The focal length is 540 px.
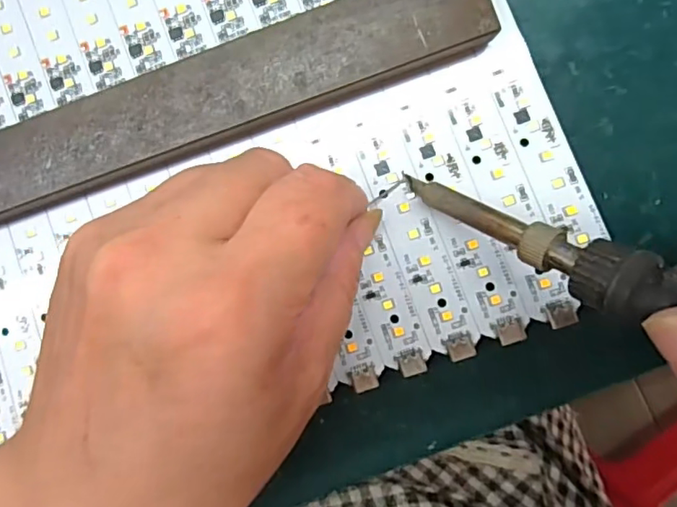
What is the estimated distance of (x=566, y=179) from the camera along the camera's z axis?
19.4 cm

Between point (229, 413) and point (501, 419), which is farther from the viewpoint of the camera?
point (501, 419)

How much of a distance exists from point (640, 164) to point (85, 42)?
213 millimetres

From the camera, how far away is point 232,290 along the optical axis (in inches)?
4.36

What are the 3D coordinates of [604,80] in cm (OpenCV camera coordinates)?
(9.5, -6.4, 20.0)

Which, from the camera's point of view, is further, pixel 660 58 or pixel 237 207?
pixel 660 58

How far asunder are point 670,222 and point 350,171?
0.12 m

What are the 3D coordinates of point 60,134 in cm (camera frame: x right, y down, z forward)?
(-10.1, -4.3, 18.1)

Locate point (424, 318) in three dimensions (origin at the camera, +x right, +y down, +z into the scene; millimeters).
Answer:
(29, 21, 197)

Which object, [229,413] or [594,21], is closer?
[229,413]

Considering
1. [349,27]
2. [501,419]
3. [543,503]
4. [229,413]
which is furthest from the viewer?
[543,503]

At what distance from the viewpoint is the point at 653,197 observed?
0.21 metres

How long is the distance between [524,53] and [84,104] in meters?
0.16

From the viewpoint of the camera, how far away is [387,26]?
0.577ft

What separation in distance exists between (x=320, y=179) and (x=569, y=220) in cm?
10.1

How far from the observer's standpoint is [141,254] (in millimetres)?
114

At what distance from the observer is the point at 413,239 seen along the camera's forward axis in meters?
0.20

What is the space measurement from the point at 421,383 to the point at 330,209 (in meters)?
0.11

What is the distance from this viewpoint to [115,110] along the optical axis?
180 millimetres

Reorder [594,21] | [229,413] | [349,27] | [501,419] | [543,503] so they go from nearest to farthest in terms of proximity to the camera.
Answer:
[229,413], [349,27], [594,21], [501,419], [543,503]

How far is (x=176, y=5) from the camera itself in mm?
192

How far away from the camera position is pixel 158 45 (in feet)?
0.64
